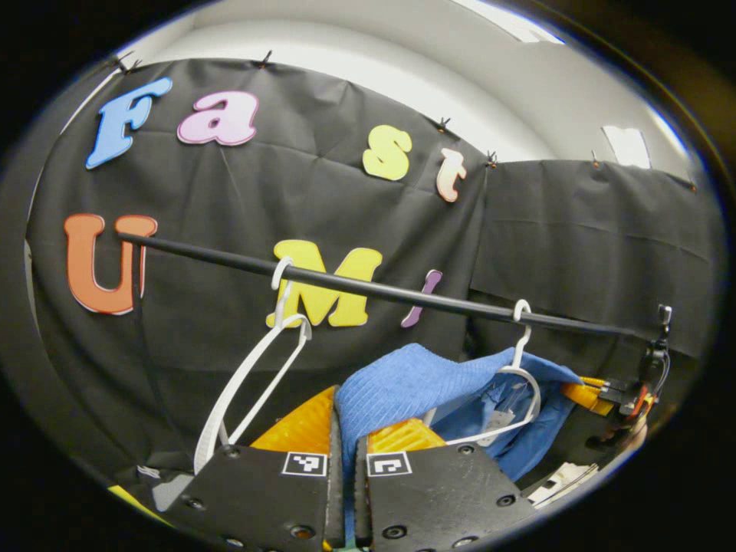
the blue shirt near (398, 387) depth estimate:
11.1 cm
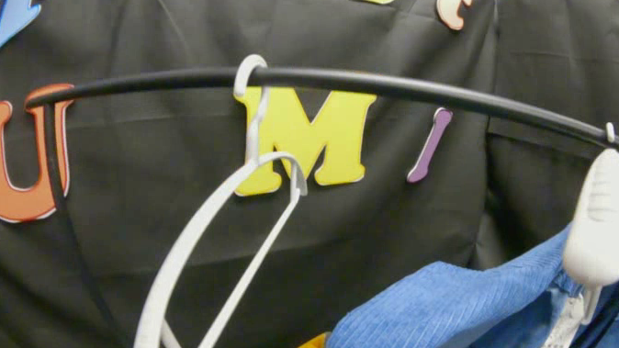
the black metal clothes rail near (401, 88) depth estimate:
17.5 cm
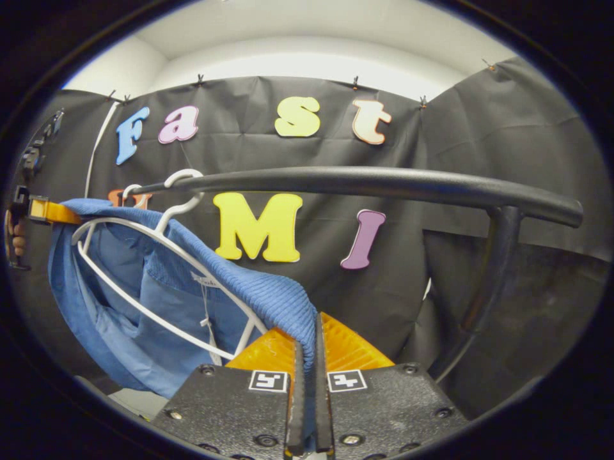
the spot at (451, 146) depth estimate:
64.9 cm
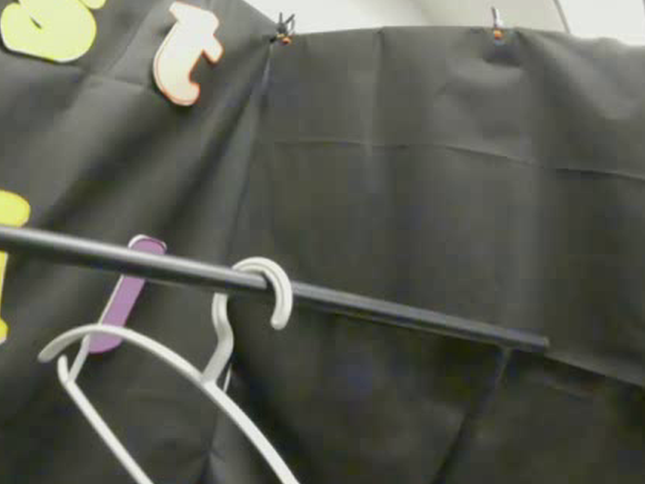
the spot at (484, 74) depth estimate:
83.0 cm
